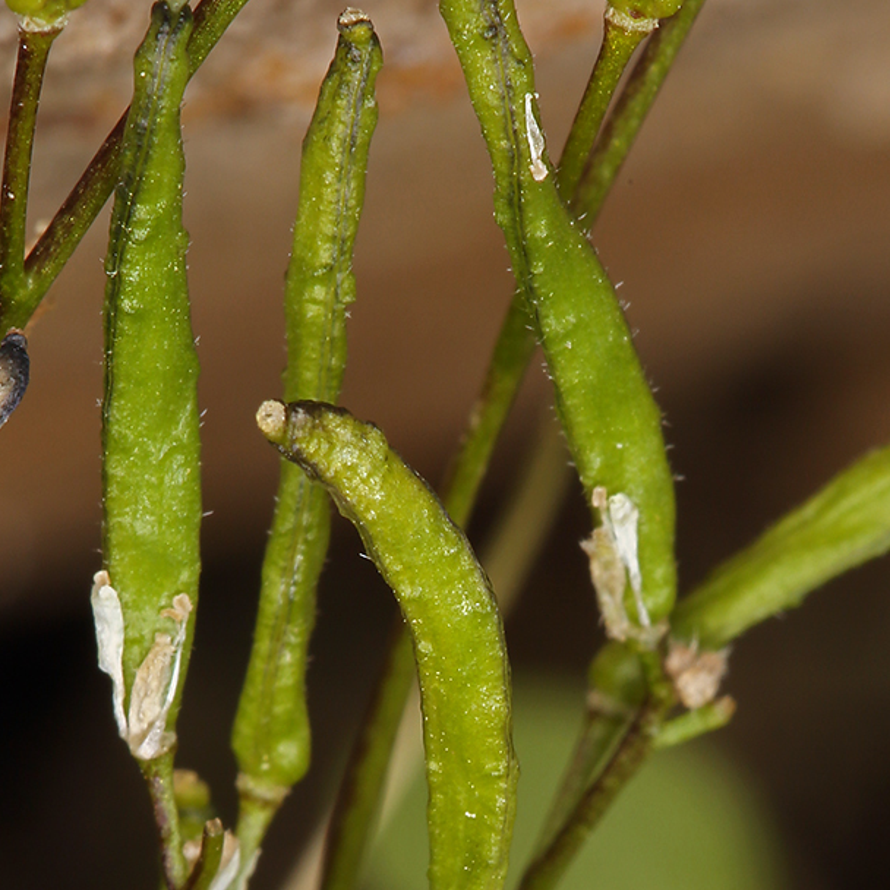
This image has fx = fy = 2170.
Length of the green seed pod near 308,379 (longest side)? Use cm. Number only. 1
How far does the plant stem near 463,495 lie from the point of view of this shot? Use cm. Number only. 4
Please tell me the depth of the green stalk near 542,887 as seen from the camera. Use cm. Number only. 3
